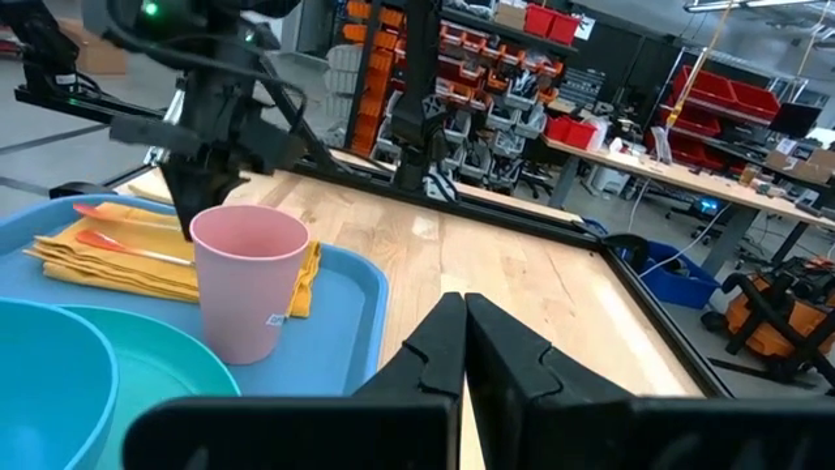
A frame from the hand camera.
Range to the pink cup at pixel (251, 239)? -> Roughly 34.1 cm from the viewpoint.
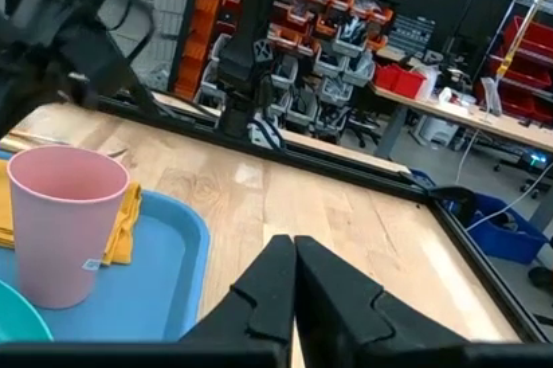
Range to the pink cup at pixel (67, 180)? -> Roughly 34.0 cm from the viewpoint.
